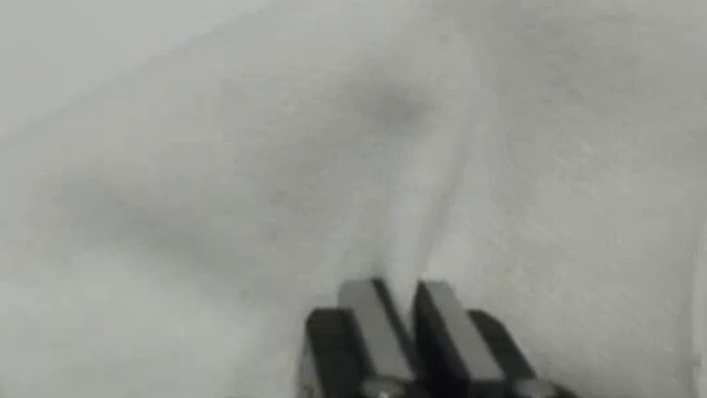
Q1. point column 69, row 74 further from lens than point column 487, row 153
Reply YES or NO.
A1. YES

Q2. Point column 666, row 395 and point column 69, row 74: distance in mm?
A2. 141 mm

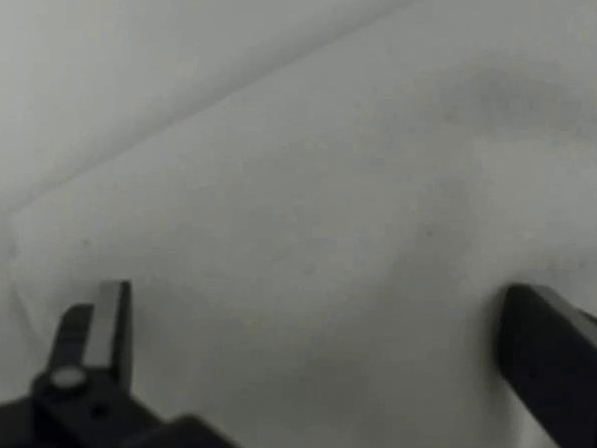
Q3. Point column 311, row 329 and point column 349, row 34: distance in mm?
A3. 69 mm

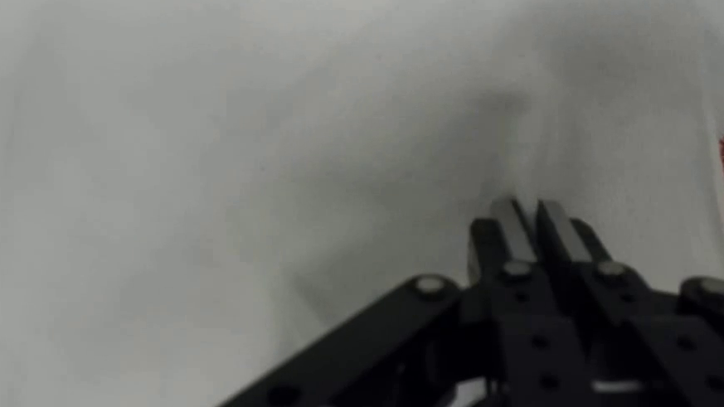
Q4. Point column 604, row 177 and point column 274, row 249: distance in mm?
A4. 116 mm

